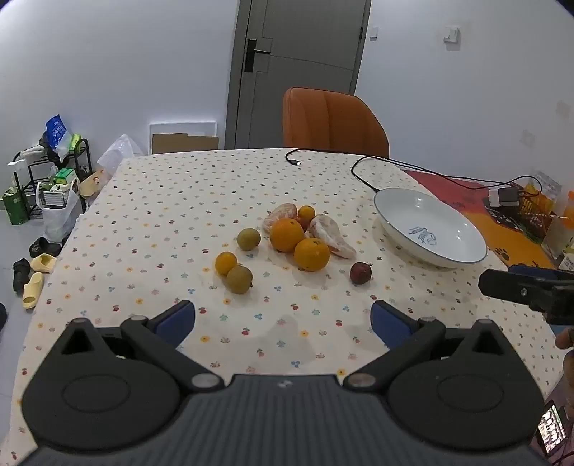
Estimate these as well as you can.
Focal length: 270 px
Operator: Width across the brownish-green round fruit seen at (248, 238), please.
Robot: 0.027 metres
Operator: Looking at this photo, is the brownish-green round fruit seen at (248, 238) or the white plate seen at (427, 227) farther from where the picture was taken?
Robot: The white plate
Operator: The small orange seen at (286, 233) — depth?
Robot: 0.307 metres
